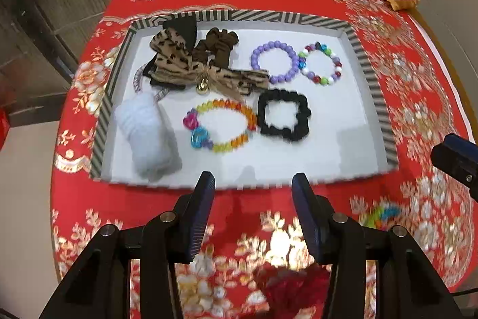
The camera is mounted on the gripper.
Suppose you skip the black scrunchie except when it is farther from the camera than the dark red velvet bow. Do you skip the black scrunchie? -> no
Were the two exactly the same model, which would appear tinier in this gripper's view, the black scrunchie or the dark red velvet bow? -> the black scrunchie
